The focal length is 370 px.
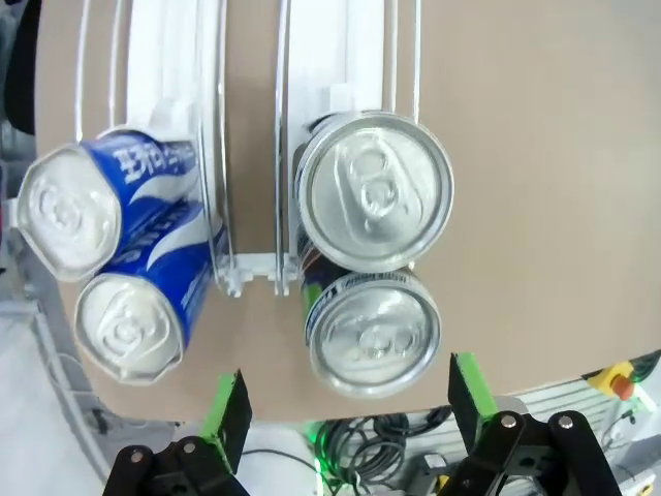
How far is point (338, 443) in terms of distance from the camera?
1.605ft

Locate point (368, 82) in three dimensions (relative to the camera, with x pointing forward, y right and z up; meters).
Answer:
(0.241, 0.025, 0.119)

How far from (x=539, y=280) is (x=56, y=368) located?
1706 millimetres

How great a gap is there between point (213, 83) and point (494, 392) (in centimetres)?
38.8

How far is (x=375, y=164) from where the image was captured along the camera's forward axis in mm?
123

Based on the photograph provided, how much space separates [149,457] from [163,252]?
0.307 ft

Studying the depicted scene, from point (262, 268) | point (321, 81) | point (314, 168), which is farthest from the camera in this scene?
point (262, 268)

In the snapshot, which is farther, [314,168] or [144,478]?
[314,168]

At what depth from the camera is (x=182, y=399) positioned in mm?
319

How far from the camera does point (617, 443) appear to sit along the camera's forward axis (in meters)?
0.65

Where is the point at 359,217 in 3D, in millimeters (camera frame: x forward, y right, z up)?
(130, 10, 13)

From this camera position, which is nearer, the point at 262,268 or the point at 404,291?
the point at 404,291

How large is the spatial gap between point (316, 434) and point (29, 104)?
2.994 ft

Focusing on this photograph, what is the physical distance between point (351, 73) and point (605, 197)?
10.61 inches

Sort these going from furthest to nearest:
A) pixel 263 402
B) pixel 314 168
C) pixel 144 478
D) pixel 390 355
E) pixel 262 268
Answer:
pixel 263 402
pixel 262 268
pixel 390 355
pixel 314 168
pixel 144 478

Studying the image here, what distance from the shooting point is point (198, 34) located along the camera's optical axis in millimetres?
216

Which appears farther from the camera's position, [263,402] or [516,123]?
[263,402]

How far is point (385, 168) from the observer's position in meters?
0.12

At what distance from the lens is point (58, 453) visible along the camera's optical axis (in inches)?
45.61

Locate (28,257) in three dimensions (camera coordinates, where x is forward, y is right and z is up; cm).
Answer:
(111.0, -116.7, -1.5)

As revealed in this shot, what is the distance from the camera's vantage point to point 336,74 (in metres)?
0.24

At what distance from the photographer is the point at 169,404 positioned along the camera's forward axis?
1.052 feet

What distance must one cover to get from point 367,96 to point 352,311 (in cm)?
16.8
